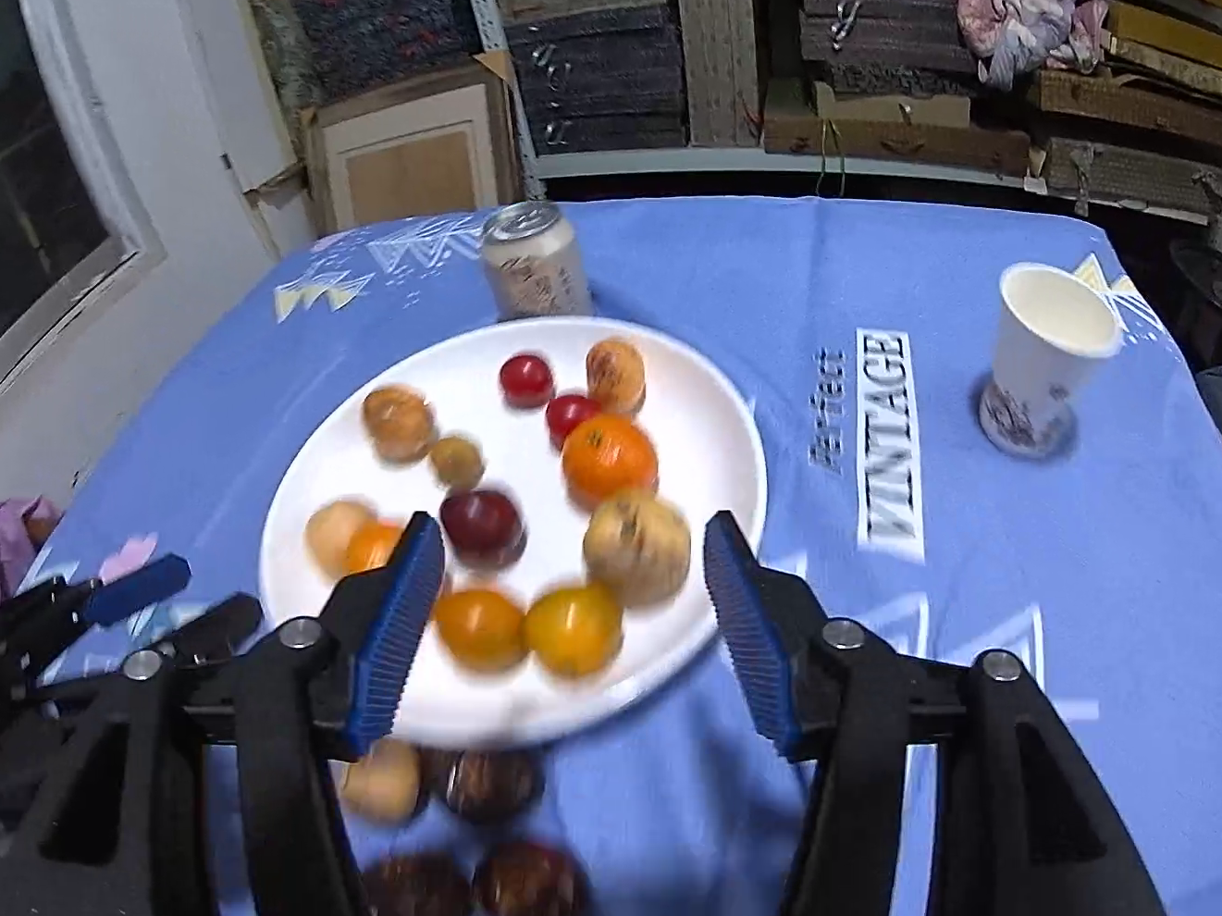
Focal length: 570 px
Report the depth value at the dark fruit located at [481, 522]. I need it in inches. Digits only.
Answer: 9.5
Depth-wise, which is further back, the drink can located at [527, 246] or the white plate located at [697, 421]?
Answer: drink can
Give your best guess for how wide the drink can located at [527, 246] is. I need it in inches. Digits only.
Answer: 2.4
